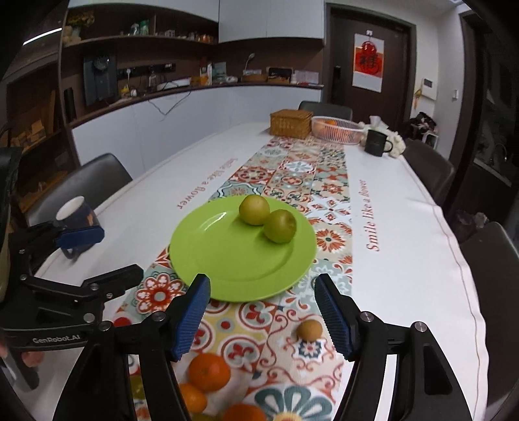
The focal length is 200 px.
Query: Using top-left origin pixel coordinates, which of the greenish-yellow fruit at (x=280, y=225) or the small orange fruit at (x=208, y=370) has the minimum vertical coordinate?
Result: The greenish-yellow fruit.
Query: With two side-by-side cameras at this spot, which would have the bigger pixel offset between views: the small orange fruit at (x=208, y=370) or the greenish-yellow fruit at (x=280, y=225)?
Result: The small orange fruit.
Query: Switching sharp focus from the small orange fruit at (x=208, y=370) to the greenish-yellow fruit at (x=280, y=225), should the focus distance move farther or nearer?
Result: Farther.
Query: If the photo were rotated 90 degrees clockwise, which would be further left: the small orange fruit at (x=208, y=370) or the greenish-yellow fruit at (x=280, y=225)?
Result: The small orange fruit.
